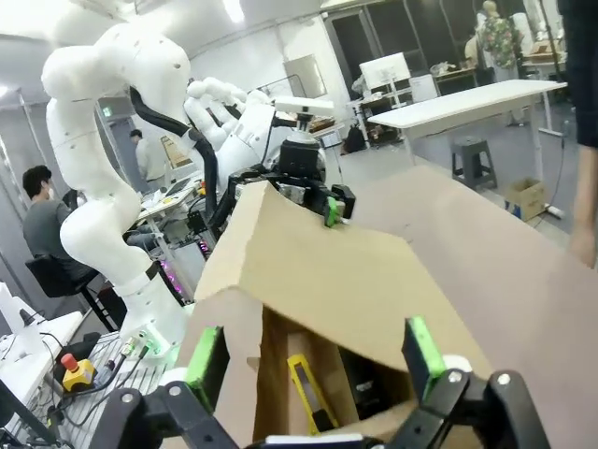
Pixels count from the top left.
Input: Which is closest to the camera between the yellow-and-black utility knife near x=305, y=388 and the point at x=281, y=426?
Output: point at x=281, y=426
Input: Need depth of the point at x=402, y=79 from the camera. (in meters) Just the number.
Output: 4.34
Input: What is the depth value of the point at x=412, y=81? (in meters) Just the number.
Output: 4.21
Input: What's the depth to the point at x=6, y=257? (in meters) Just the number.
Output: 2.32
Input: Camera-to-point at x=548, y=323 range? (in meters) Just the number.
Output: 0.29
